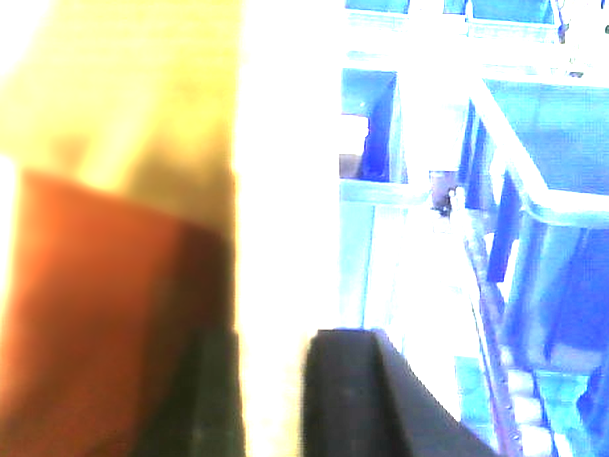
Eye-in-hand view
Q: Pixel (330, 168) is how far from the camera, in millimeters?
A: 143
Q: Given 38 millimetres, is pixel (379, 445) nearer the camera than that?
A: no
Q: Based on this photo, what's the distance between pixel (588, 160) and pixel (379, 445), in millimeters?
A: 957
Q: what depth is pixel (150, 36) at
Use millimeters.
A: 289
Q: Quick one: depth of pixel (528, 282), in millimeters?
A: 584
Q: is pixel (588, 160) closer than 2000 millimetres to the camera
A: yes
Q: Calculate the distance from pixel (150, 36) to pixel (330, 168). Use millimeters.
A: 179
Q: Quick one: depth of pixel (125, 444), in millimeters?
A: 167
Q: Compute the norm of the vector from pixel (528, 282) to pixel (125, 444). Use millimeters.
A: 482
